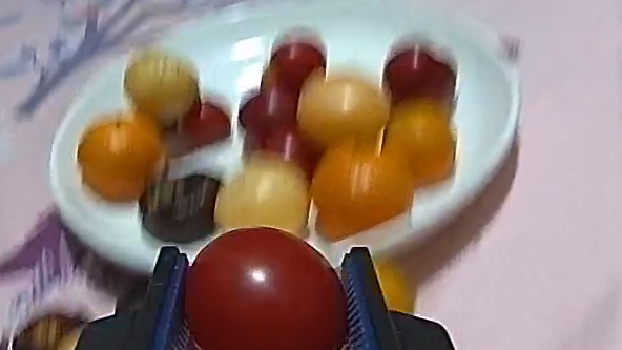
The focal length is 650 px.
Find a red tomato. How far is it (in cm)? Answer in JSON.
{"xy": [265, 305], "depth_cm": 10.5}
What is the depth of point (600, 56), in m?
0.38
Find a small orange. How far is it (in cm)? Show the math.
Location: (119, 152)
Edges: (93, 191), (145, 116)
Size in the image = sqrt((145 - 93)^2 + (191 - 116)^2) = 91 px
Real size ≈ 4.8 cm
Distance = focal length * real size / size in the image = 650 * 4.8 / 91 = 34.3 cm
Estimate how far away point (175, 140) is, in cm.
35.9
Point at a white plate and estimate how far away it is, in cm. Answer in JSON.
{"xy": [358, 29], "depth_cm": 43.5}
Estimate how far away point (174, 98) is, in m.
0.34
